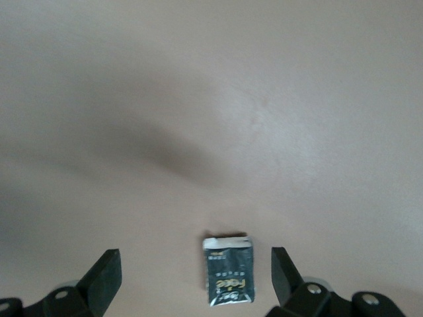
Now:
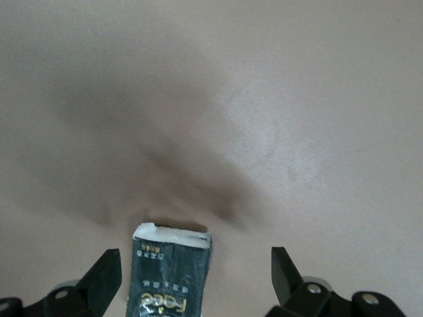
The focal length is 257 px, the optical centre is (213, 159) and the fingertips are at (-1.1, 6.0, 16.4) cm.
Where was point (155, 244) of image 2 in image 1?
[218, 250]
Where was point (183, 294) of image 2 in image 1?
[241, 276]
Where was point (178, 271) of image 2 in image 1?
[236, 263]
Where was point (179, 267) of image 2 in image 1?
[236, 261]
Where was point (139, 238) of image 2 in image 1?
[207, 248]
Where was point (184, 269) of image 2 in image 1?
[239, 262]
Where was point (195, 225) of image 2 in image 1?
[239, 233]
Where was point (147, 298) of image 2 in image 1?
[220, 283]
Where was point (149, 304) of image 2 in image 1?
[221, 286]
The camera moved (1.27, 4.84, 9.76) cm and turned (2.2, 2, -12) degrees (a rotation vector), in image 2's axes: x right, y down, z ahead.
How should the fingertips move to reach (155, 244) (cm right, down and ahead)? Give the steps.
In image 1: (218, 250)
Lens distortion: small
Without the rotation = (218, 250) rotated by (-2.2, -2, 12) degrees = (189, 259)
Shift in x = 189 - 155 = 34 px
Pixels from centre = 189 - 213 = -24 px
Depth = (focal length * move right - pixels from centre * move ahead) / shift = (257 * 1.27 - (-24) * 9.76) / 34 = (326.39 - (-234.24)) / 34 = 560.63 / 34 = 16.5 cm
Right of the camera = (x - centre x) * depth / focal length = (155 - 213) * 16.5 / 257 = -3.7 cm
Down from the camera = (y - centre y) * depth / focal length = (244 - 159) * 16.5 / 257 = 5.5 cm
From the fingertips = (right, down, depth) - fingertips = (-3.7, 5.5, 16.5) - (-1.1, 6.0, 16.4) = (-2.6, -0.5, 0.1) cm
If I closed now, would that point be between the fingertips? maybe
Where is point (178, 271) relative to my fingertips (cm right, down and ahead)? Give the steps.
In image 1: (236, 263)
Lens distortion: small
Without the rotation = (236, 263) rotated by (-2.2, -2, 12) degrees = (204, 276)
Shift in x = 204 - 178 = 26 px
Pixels from centre = 204 - 213 = -9 px
Depth = (focal length * move right - pixels from centre * move ahead) / shift = (257 * 1.27 - (-9) * 9.76) / 26 = (326.39 - (-87.84)) / 26 = 414.23 / 26 = 15.9 cm
Right of the camera = (x - centre x) * depth / focal length = (178 - 213) * 15.9 / 257 = -2.2 cm
Down from the camera = (y - centre y) * depth / focal length = (271 - 159) * 15.9 / 257 = 6.9 cm
From the fingertips = (right, down, depth) - fingertips = (-2.2, 6.9, 15.9) - (-1.1, 6.0, 16.4) = (-1.1, 0.9, -0.5) cm
If I closed now, would that point be between the fingertips? yes
